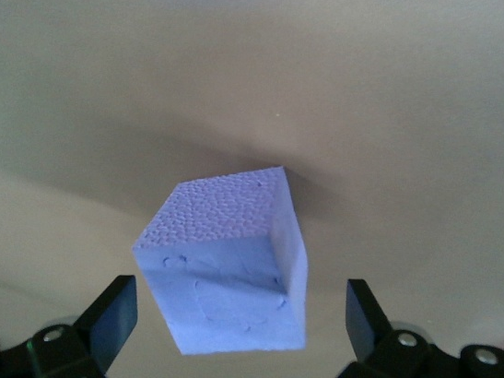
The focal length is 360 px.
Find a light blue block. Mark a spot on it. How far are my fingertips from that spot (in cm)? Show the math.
Where the fingertips would meet: pixel (242, 295), depth ≈ 16.4 cm
Light blue block: pixel (221, 255), depth ≈ 13.7 cm
Ahead = object depth − fingertip depth = 13.7 − 16.4 = -2.7 cm
Right of the fingertips ≈ -0.6 cm
Down from the fingertips ≈ -2.6 cm
Distance = √(ahead² + right² + down²) = √((-2.7)² + (-0.6)² + (-2.6)²) = 3.8 cm
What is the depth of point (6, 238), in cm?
24.6
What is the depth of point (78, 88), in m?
0.17
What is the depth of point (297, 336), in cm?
15.0
